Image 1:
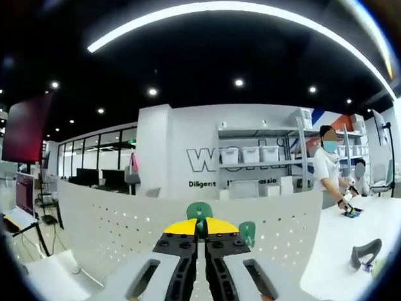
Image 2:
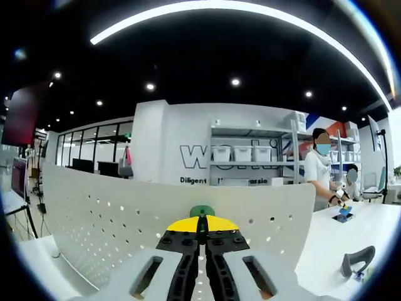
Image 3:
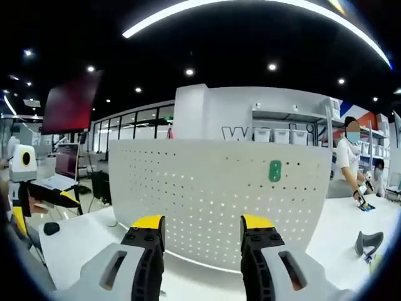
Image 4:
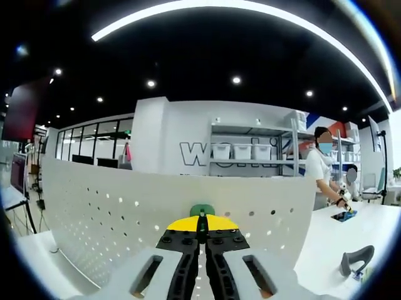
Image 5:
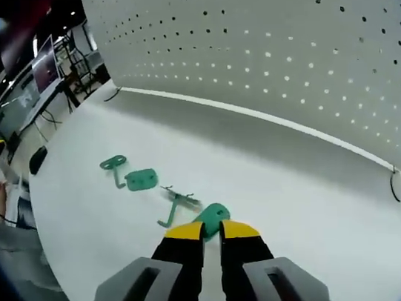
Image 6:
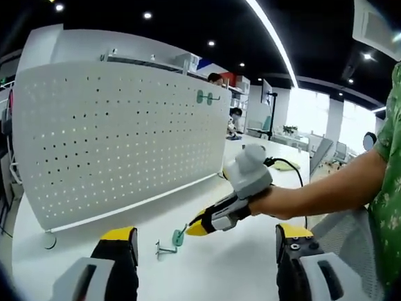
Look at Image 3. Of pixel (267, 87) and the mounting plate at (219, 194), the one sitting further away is pixel (267, 87).
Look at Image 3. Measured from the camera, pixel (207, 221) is 1 foot away.
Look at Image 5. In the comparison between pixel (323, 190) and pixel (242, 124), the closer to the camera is pixel (323, 190).
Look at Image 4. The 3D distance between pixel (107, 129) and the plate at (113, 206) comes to 15 feet.
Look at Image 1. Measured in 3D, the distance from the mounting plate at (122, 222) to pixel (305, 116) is 10 feet.
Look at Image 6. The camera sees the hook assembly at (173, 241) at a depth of 1 foot.
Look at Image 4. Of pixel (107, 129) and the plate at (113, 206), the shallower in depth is the plate at (113, 206).
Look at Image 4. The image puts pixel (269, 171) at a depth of 8 feet.
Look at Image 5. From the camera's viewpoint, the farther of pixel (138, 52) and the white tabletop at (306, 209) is pixel (138, 52).
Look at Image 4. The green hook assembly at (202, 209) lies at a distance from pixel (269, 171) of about 9 feet.
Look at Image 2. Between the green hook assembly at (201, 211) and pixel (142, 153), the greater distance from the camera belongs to pixel (142, 153).
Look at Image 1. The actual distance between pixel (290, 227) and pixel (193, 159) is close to 8 feet.
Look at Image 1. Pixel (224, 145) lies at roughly 9 feet from the camera.
